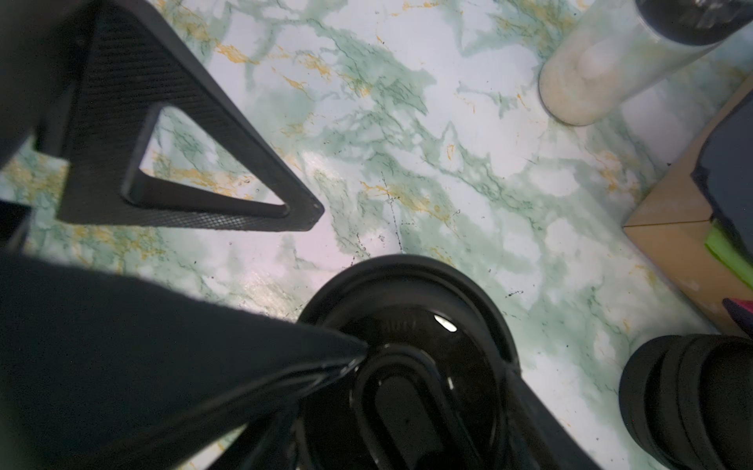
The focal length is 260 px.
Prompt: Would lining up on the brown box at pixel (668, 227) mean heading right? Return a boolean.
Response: true

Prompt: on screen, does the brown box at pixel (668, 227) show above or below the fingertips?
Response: above

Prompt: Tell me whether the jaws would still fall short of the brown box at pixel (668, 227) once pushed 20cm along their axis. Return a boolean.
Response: false

